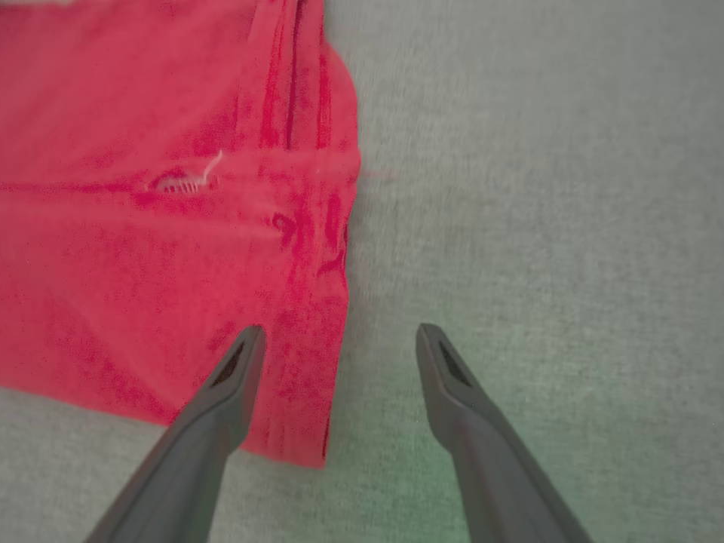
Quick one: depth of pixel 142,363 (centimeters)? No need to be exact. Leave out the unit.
12

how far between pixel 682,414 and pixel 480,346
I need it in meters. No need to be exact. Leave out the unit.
0.07

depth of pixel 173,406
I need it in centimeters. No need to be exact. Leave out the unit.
12

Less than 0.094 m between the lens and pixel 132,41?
no

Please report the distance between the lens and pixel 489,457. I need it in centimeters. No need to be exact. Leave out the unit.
7

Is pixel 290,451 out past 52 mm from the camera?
yes

